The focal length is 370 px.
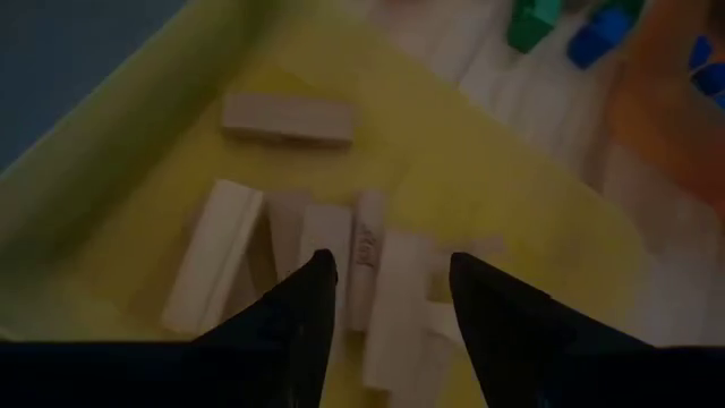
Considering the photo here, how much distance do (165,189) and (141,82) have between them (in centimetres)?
6.1

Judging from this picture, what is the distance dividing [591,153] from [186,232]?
0.30 m

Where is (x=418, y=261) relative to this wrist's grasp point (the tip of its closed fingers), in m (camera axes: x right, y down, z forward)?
(0.017, 0.008, 0.077)

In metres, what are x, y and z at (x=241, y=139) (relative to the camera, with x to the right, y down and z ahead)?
(-0.073, -0.040, 0.218)

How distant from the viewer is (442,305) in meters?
0.21

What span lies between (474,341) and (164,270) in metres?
0.17

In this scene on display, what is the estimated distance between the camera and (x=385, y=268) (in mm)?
183

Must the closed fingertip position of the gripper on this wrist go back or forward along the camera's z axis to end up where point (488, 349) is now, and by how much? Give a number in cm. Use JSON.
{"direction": "back", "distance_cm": 2.7}

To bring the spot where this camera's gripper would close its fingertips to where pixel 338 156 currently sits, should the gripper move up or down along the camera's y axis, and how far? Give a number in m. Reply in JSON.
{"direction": "up", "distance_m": 0.051}

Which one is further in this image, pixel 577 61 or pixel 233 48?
pixel 577 61

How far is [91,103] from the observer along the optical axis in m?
0.14

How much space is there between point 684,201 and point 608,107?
100mm

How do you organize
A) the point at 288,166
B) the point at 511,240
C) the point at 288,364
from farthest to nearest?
1. the point at 511,240
2. the point at 288,166
3. the point at 288,364

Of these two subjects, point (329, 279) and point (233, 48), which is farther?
point (233, 48)

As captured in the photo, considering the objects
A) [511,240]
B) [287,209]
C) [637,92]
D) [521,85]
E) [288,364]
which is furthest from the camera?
[637,92]

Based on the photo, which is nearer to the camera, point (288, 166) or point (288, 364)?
point (288, 364)

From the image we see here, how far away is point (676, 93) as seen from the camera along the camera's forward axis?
0.33 m

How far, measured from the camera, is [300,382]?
66mm

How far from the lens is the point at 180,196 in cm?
20.2

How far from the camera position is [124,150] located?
0.582 feet

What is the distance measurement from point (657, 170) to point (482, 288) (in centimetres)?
31.0

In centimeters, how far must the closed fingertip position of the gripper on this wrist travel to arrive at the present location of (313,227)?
8.7

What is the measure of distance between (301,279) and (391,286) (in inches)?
4.09

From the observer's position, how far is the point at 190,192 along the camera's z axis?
0.20 meters

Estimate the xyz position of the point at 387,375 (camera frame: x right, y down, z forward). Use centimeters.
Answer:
(1.1, 8.4, 18.3)

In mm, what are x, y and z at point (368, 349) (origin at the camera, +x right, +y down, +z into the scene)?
(2, 70, 181)

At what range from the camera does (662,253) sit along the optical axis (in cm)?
28.2
